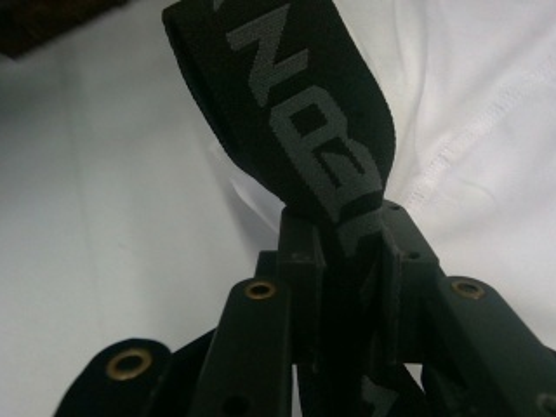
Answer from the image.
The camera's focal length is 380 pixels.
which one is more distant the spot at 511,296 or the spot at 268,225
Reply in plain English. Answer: I think the spot at 268,225.
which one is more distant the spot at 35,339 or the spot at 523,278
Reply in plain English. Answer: I think the spot at 35,339.
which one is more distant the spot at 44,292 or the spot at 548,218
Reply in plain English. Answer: I think the spot at 44,292.
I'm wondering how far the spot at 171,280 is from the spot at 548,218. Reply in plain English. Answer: That's roughly 14.6 cm.
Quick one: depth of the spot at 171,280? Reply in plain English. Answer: It's about 16.2 cm away.
